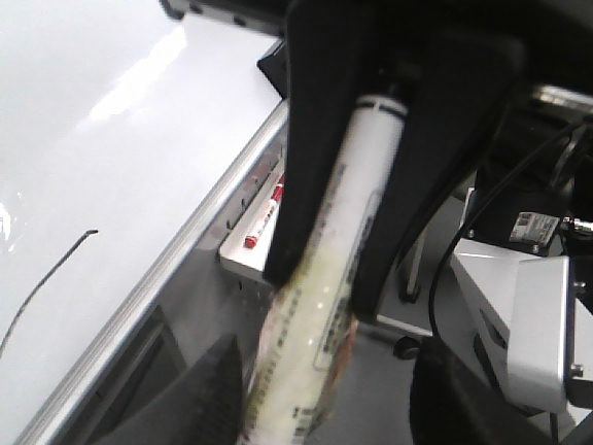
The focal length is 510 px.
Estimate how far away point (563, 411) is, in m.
0.226
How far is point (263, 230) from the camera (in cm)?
66.5
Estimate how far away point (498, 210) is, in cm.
48.1
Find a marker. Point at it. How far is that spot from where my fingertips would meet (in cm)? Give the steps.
Where the fingertips would meet: pixel (328, 371), depth ≈ 11.6 cm
Marker: pixel (319, 308), depth ≈ 10.7 cm
Ahead = object depth - fingertip depth = 10.7 - 11.6 = -0.9 cm
Right of the fingertips ≈ -0.2 cm
Down from the fingertips ≈ -1.6 cm
Total distance = √(ahead² + right² + down²) = √((-0.9)² + (-0.2)² + (-1.6)²) = 1.8 cm
